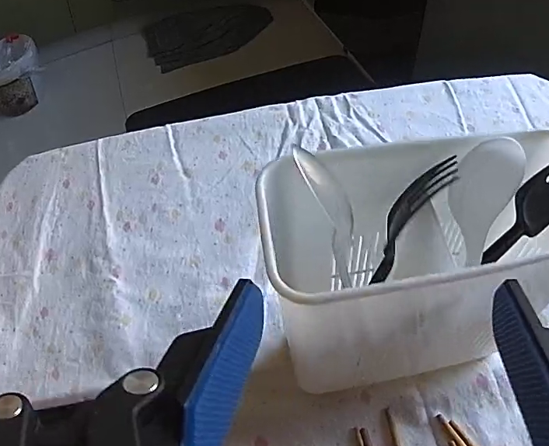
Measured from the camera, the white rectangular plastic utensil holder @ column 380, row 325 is 0.184 m away.
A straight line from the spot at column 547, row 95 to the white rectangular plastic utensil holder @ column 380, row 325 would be 0.388 m long.
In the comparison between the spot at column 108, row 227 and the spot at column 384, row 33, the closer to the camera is the spot at column 108, row 227.
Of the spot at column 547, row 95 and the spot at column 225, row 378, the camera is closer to the spot at column 225, row 378.
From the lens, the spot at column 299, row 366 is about 0.232 m away.
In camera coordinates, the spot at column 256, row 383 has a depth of 0.293 m.
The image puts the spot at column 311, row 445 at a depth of 0.269 m.
